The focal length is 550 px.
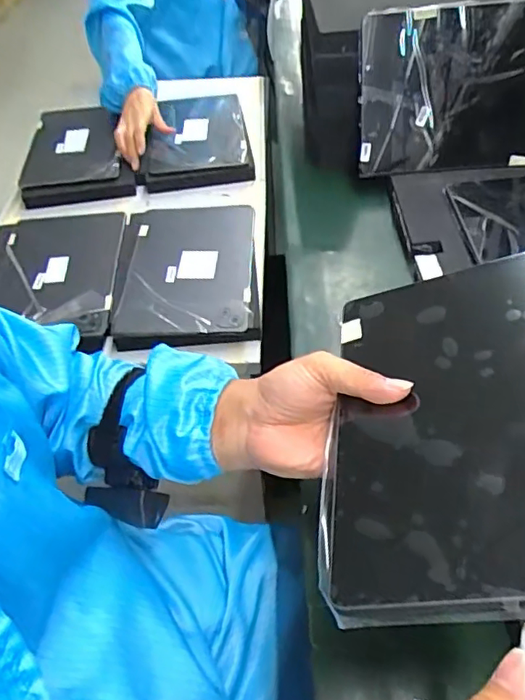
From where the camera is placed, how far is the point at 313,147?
0.688 metres

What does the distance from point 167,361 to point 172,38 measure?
999 millimetres

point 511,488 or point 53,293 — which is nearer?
point 511,488

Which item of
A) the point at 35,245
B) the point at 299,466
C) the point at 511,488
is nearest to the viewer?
the point at 511,488

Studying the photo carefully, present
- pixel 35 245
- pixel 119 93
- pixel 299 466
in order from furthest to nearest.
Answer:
pixel 119 93 → pixel 35 245 → pixel 299 466

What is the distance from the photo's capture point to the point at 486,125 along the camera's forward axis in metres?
1.210

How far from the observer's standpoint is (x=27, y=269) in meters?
0.725

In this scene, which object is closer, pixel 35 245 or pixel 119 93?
pixel 35 245

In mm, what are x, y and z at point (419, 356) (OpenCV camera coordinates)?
(107, 5, 373)

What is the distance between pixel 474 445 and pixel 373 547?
80mm

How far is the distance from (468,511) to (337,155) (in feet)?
1.651

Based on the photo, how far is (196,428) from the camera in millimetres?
401

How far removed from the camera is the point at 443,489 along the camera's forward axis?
29.2cm

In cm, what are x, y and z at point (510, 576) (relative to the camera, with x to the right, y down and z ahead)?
(11.1, 10.1, 24.6)

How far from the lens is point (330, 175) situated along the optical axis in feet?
2.254

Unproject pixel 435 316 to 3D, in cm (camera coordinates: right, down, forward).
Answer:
(12.5, -2.4, 39.6)

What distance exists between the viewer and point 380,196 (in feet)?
2.142

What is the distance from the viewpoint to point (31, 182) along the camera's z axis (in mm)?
874

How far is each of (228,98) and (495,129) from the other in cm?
60.8

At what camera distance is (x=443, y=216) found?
0.585 meters

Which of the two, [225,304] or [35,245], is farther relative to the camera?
[35,245]

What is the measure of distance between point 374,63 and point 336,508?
499mm

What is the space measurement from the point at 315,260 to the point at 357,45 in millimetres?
232
